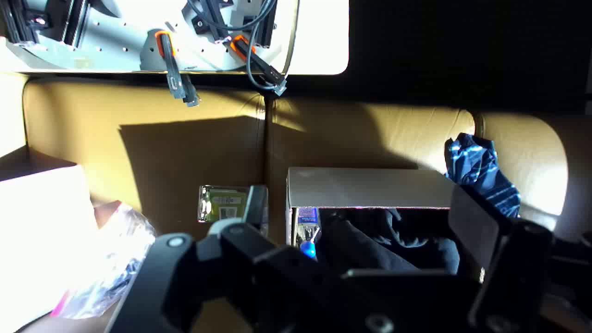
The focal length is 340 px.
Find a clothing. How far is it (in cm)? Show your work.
Location: (469, 151)
Opposite edges: (446, 143), (518, 191)
Size in the image = √((518 - 446)² + (191 - 143)²) = 87 px
Physical size ≈ 23.8 cm
Depth = focal length × physical size / size in the image = 340 × 23.8 / 87 = 93.0 cm
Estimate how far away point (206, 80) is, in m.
0.91
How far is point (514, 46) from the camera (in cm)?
123.1
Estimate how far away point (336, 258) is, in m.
0.76
